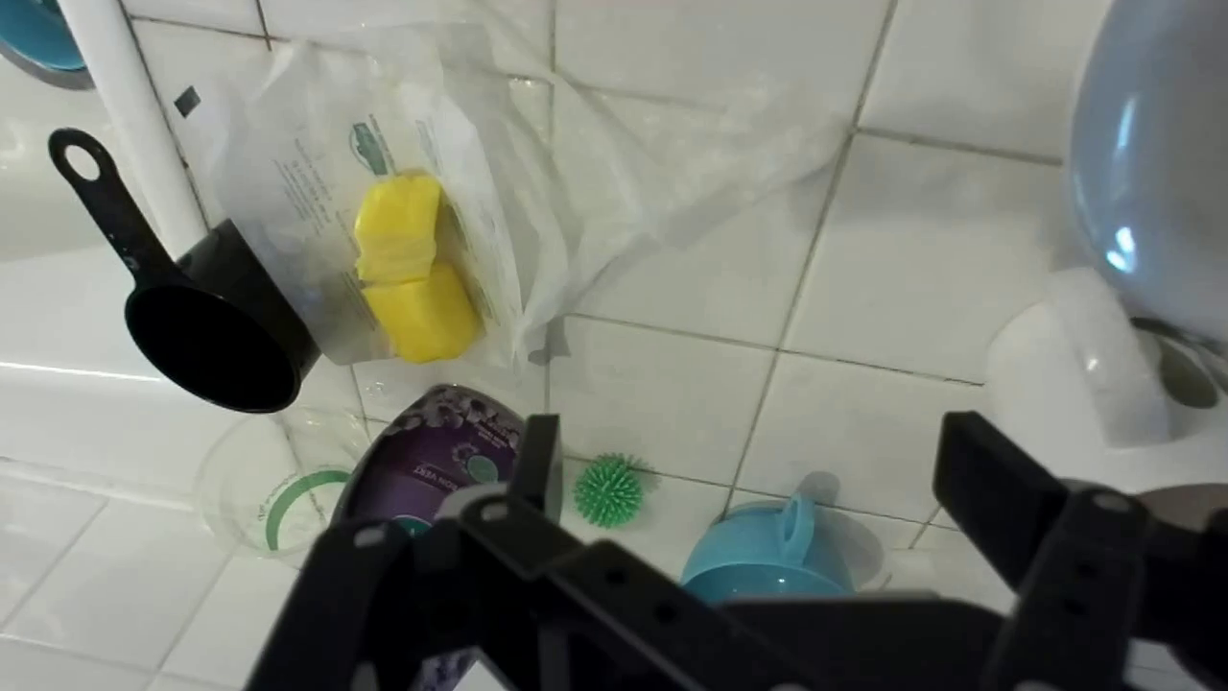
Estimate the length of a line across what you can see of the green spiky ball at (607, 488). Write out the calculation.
Actual span ≈ 3.9 cm
Opposite edges: (576, 478), (642, 500)
Apparent span = √((642 − 576)² + (500 − 478)²) = 70 px
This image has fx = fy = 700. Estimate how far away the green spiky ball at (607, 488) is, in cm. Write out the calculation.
Depth = focal length × actual span / apparent span = 700 × 3.9 / 70 = 39.0 cm
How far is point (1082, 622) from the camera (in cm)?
8.2
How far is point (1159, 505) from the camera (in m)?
0.217
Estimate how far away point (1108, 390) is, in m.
0.220
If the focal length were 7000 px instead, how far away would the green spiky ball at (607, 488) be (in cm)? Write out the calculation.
Depth = focal length × actual span / apparent span = 7000 × 3.9 / 70 = 390.0 cm
